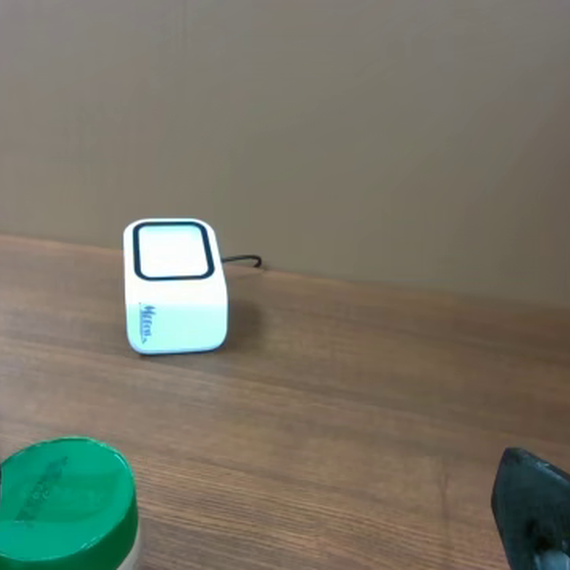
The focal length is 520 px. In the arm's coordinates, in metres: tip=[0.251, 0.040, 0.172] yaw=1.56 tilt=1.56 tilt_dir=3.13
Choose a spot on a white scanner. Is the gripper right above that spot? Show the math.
White scanner: pixel (176, 285)
Where the gripper would land: below the image
Gap right in the image ≈ -0.057 m
Gap up in the image ≈ 0.333 m
Image right, in the arm's axes = (cos(yaw), sin(yaw)) = (cos(1.56), sin(1.56)) = (0.011, 1.000)
Image up, in the arm's axes = (-sin(yaw), cos(yaw)) = (-1.000, 0.011)
Move = gap right × image right + gap up × image up = -0.057 × (0.011, 1.000) + 0.333 × (-1.000, 0.011) = (-0.334, -0.053) m
Target = tip + move = (0.251, 0.040) + (-0.334, -0.053) = (-0.083, -0.013) m
Length of the move = √((-0.334)² + (-0.053)²) = 0.338 m
Lined up (within 0.02 m)? 0.338 ≥ 0.02, so no
